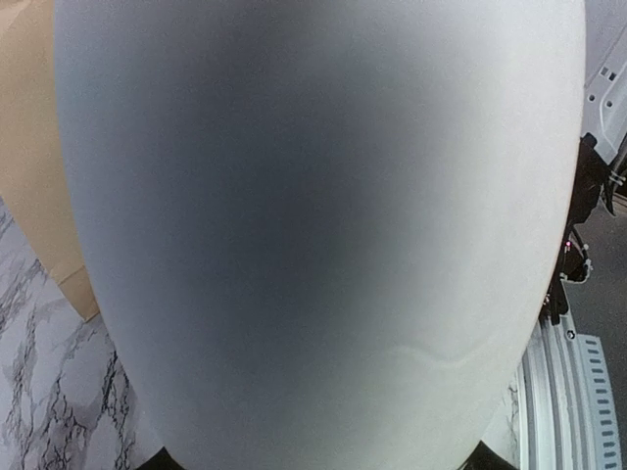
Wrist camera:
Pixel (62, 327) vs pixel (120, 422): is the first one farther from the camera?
Yes
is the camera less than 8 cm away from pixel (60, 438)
No
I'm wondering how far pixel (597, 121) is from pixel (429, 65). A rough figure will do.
Approximately 29 cm
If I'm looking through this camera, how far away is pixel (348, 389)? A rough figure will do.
Approximately 4 cm
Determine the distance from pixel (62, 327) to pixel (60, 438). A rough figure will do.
Approximately 10 cm
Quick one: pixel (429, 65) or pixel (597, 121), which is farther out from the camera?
Pixel (597, 121)
